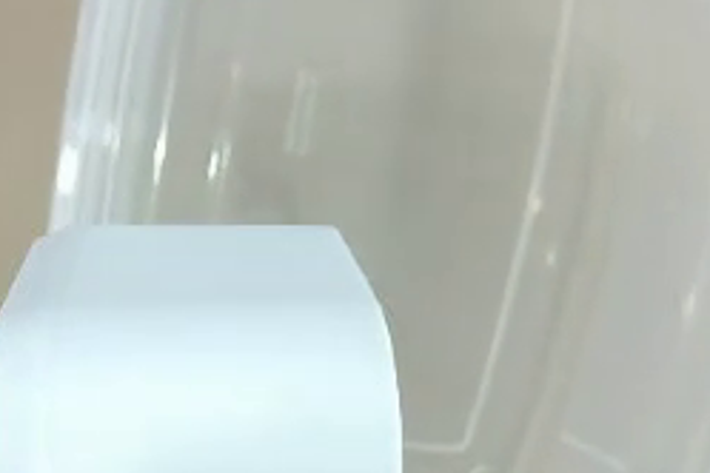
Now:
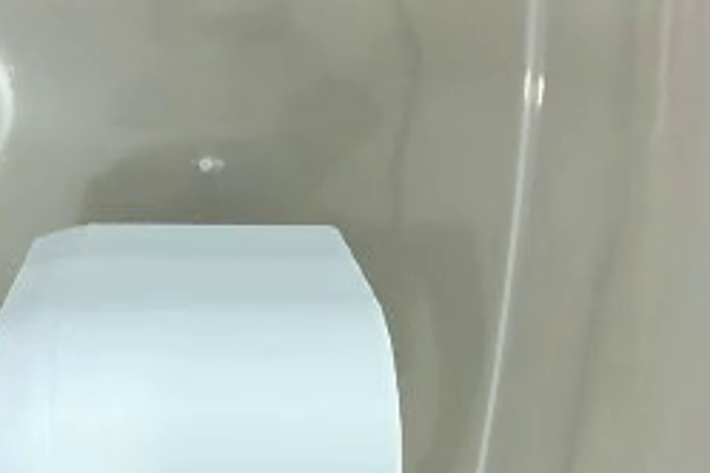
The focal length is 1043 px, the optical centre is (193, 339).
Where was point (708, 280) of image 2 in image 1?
[656, 67]
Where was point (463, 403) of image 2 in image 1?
[529, 125]
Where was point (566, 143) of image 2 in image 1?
out of view
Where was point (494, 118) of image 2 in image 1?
out of view
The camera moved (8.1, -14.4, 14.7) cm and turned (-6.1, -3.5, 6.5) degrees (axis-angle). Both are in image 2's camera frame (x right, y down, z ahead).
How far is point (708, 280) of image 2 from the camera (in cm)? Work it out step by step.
Match in image 1: (656, 67)
Lens distortion: too large to triangulate
Estimated depth ≈ 17.3 cm
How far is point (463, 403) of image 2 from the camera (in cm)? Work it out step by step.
Match in image 1: (529, 125)
Lens distortion: too large to triangulate
Estimated depth ≈ 19.8 cm
